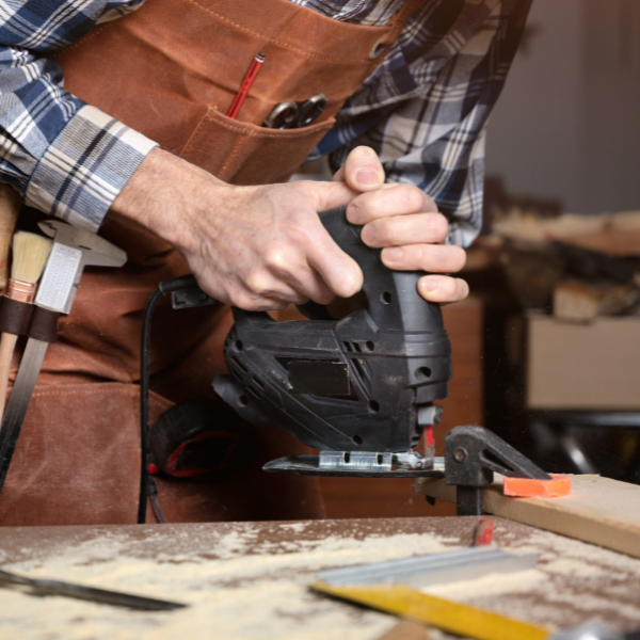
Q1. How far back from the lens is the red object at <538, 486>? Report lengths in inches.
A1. About 35.1 in.

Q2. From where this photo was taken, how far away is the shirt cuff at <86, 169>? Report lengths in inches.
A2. About 40.0 in.

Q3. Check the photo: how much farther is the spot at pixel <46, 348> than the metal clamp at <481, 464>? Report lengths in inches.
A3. About 8.3 in.

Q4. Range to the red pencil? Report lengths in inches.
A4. About 43.4 in.

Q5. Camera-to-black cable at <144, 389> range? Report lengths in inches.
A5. About 44.9 in.

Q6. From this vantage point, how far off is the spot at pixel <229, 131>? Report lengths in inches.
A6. About 44.3 in.

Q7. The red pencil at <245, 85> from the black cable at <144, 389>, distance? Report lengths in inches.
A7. About 13.4 in.

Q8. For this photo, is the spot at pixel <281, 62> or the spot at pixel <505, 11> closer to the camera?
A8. The spot at pixel <281, 62>.

